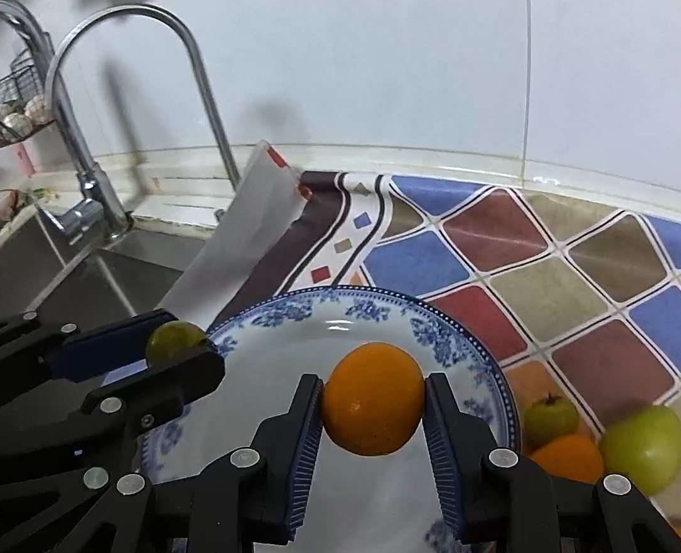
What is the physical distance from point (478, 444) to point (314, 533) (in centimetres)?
13.2

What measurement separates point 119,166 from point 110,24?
9.24 inches

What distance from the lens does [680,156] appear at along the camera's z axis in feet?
0.687

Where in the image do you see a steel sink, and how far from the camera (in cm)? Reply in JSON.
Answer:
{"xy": [52, 281], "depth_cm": 44.3}

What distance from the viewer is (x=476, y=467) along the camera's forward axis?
73 mm

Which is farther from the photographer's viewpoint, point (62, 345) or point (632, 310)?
point (632, 310)

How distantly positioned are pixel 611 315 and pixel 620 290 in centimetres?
3.0

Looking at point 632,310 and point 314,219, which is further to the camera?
point 314,219

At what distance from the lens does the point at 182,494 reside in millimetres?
70

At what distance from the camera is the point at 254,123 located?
38.6 centimetres

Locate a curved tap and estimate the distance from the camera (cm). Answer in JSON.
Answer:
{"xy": [192, 52], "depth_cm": 23.8}

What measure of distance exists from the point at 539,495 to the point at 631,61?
0.951 ft

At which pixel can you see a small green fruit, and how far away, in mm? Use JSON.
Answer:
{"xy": [551, 418], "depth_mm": 167}

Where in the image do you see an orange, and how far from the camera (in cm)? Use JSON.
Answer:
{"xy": [372, 398], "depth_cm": 10.6}

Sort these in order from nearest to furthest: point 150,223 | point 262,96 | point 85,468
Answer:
point 85,468 < point 262,96 < point 150,223

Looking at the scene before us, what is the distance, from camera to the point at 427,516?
0.160m

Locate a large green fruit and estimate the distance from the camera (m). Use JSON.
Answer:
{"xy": [644, 449], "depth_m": 0.124}

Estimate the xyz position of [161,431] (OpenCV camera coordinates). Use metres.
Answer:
(-0.115, 0.097, 0.215)

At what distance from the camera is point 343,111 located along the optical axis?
0.334m

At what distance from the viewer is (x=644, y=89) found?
196 mm

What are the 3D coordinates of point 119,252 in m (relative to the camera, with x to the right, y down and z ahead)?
(-0.294, -0.032, 0.456)

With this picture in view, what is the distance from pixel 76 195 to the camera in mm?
629
